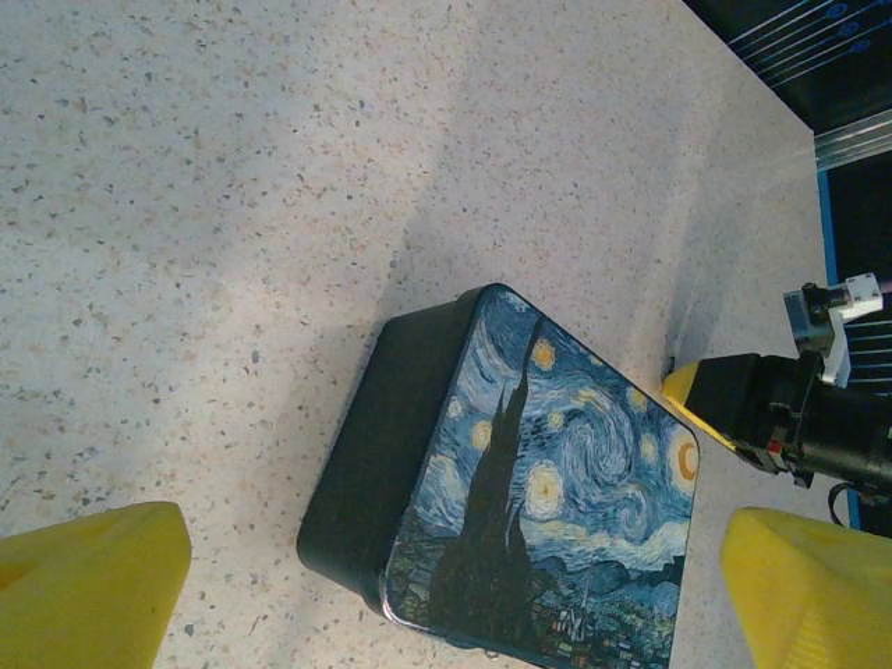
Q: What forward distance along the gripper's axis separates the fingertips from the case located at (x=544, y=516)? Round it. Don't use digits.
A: nine centimetres
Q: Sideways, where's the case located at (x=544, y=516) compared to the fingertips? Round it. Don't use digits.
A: right four centimetres
